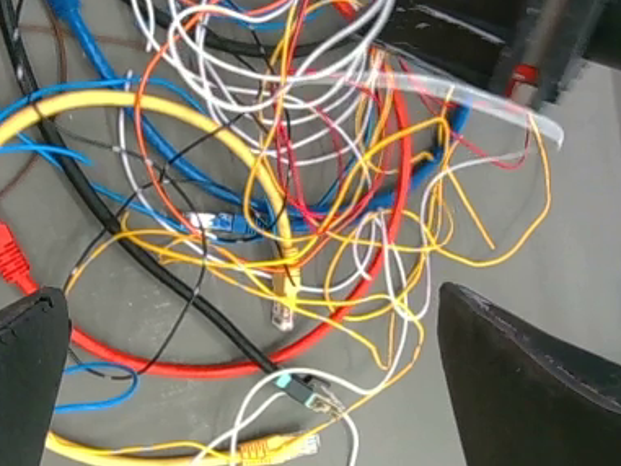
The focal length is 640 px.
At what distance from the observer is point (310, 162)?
0.338 metres

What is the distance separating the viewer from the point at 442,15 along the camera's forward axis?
11.05 inches

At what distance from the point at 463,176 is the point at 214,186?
17.8cm

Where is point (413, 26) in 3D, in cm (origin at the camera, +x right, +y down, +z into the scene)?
(4.6, -9.3, 29.1)

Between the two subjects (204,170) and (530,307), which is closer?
(204,170)

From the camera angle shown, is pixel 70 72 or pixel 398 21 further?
pixel 398 21

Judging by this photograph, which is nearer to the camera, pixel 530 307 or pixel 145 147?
pixel 145 147

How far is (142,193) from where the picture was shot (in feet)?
0.930

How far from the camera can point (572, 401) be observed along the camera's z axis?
90 millimetres

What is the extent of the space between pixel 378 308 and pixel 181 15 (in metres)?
0.192

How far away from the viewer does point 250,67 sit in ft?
1.039

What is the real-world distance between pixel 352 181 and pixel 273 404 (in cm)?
12.7

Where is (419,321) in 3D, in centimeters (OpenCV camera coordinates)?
(6.4, 5.3, 38.9)

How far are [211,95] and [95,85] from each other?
0.183 feet

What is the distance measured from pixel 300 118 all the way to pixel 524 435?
0.248 metres

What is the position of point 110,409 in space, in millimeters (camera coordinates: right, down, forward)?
(-90, 79, 279)

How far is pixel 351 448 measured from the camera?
0.361m

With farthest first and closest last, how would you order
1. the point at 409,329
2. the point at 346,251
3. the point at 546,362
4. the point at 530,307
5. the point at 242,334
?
the point at 530,307, the point at 409,329, the point at 346,251, the point at 242,334, the point at 546,362

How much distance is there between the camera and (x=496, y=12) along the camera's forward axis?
0.267m

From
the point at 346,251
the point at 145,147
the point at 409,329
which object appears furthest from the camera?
the point at 409,329

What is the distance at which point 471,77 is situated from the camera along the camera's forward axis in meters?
0.280

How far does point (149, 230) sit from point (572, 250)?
12.83 inches

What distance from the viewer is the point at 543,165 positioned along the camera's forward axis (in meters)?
0.458
